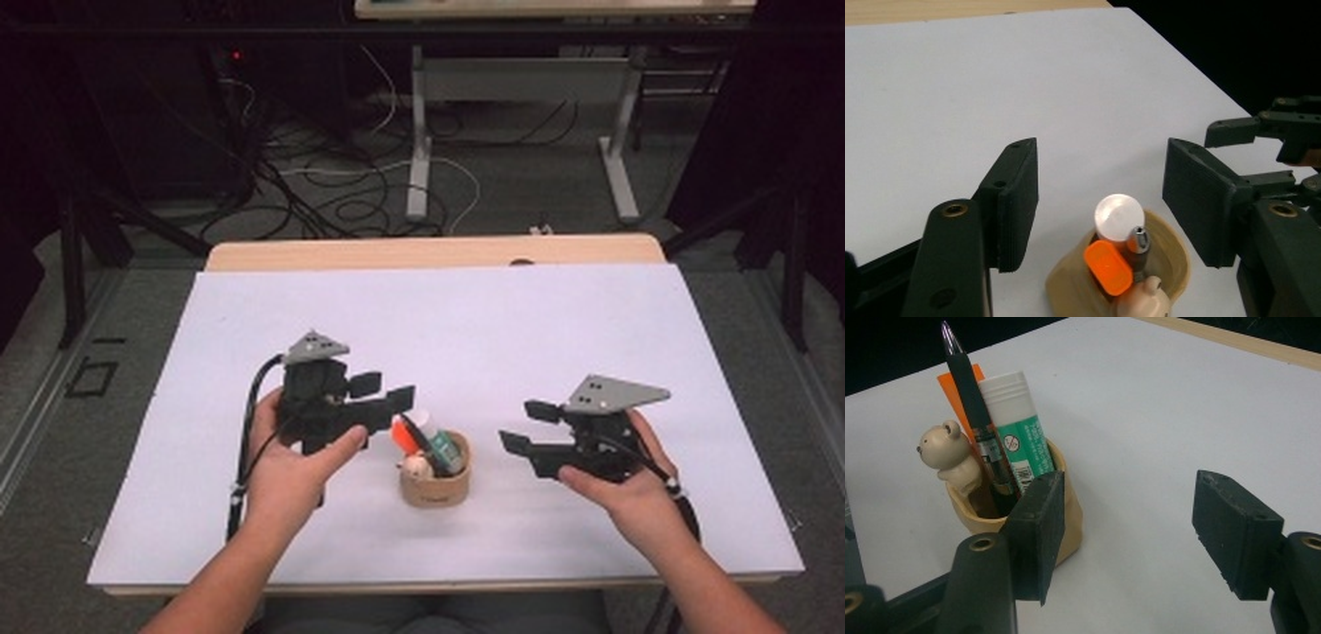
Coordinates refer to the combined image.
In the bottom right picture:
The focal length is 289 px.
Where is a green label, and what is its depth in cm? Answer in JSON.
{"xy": [1020, 429], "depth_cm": 16.0}
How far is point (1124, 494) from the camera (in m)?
0.24
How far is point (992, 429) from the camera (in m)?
0.16
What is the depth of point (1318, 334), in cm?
137.9
